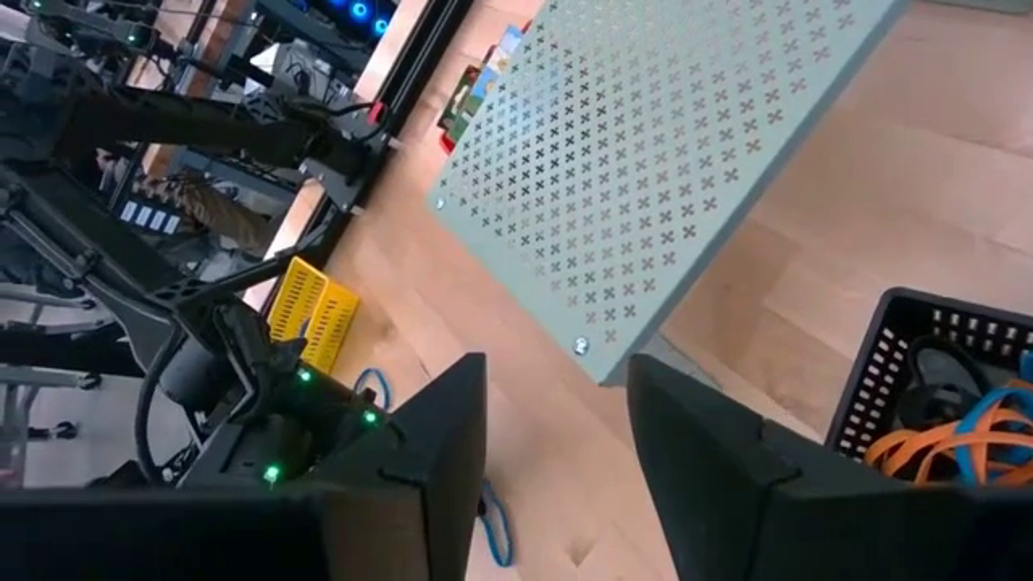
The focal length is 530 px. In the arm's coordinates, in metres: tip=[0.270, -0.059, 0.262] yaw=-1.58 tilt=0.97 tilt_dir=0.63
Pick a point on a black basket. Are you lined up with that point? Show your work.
Black basket: at (991, 331)
Spot straight below the gripper: (842, 446)
Offset right in the image ≈ 0.078 m
Offset up in the image ≈ 0.048 m
Image right, in the arm's axes = (cos(yaw), sin(yaw)) = (cos(-1.58), sin(-1.58)) = (-0.009, -1.000)
Image up, in the arm's axes = (-sin(yaw), cos(yaw)) = (1.000, -0.009)
Move = offset right × image right + offset up × image up = 0.078 × (-0.009, -1.000) + 0.048 × (1.000, -0.009) = (0.047, -0.078) m
Goal = tip + move = (0.270, -0.059) + (0.047, -0.078) = (0.317, -0.137) m
Length of the move = √(0.047² + (-0.078)²) = 0.091 m
Lined up (within 0.02 m)? 0.091 ≥ 0.02, so no
